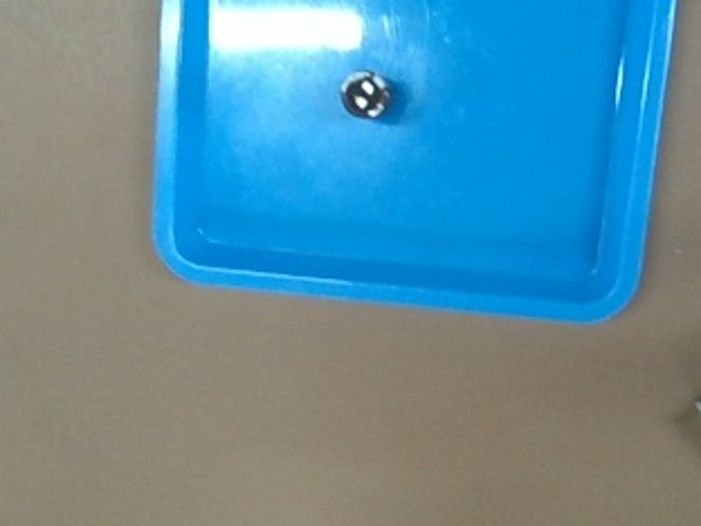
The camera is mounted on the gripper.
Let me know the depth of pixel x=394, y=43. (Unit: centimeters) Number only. 59.7
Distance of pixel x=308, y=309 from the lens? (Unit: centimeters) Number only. 63.8
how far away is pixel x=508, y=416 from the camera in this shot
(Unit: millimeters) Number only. 634
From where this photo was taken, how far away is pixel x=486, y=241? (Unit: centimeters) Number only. 61.1
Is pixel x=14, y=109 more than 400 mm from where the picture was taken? Yes.
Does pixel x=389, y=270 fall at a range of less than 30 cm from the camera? No.
